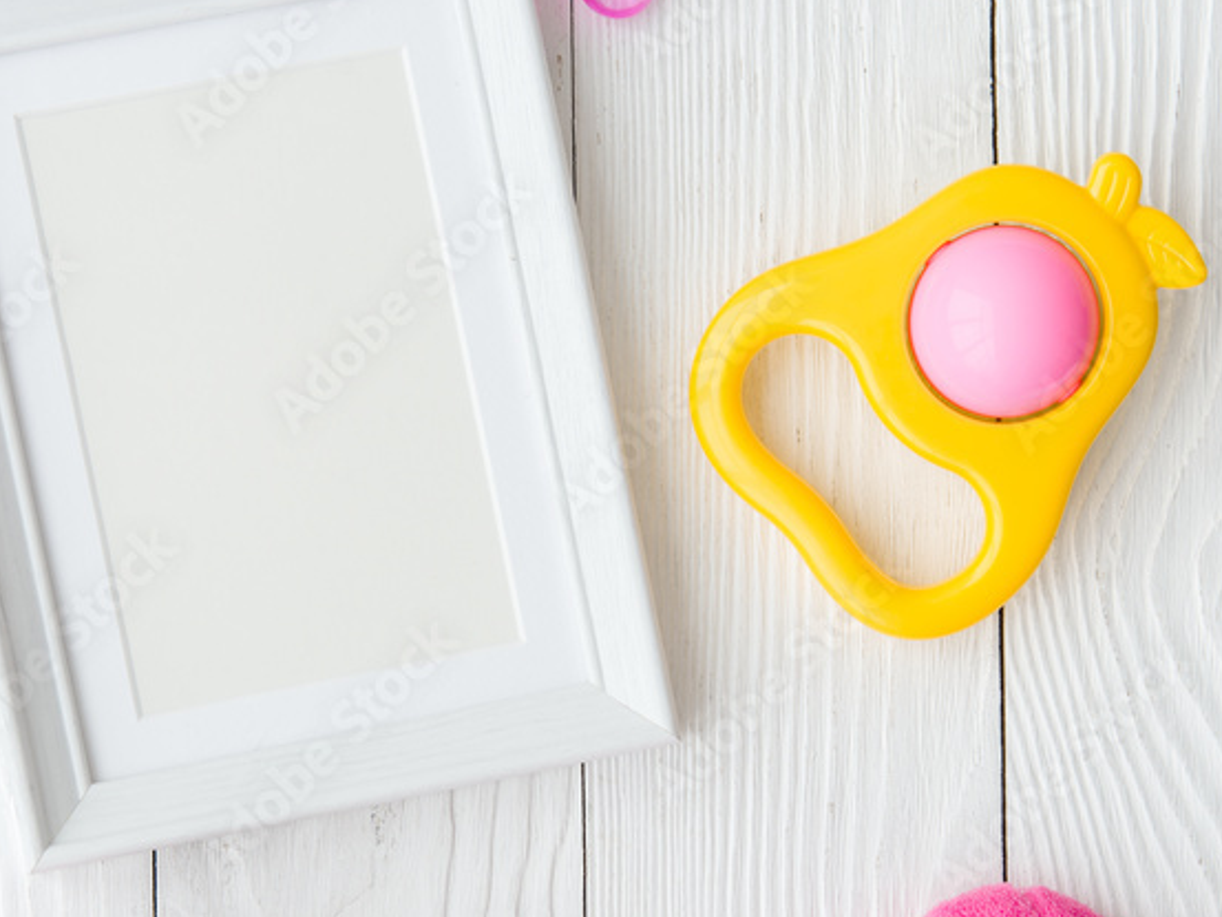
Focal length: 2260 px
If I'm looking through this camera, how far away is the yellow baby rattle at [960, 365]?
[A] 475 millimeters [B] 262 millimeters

A

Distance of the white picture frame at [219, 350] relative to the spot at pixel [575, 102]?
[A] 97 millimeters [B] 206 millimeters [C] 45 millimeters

A

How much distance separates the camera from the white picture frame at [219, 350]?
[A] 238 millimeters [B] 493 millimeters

B

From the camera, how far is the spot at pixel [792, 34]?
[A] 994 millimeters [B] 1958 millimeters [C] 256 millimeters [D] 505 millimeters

D

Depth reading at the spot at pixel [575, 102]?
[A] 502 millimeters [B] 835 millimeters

A

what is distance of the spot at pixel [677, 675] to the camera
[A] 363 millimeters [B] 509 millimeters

B

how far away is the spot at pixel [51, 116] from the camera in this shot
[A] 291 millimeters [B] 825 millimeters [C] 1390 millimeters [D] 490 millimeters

D

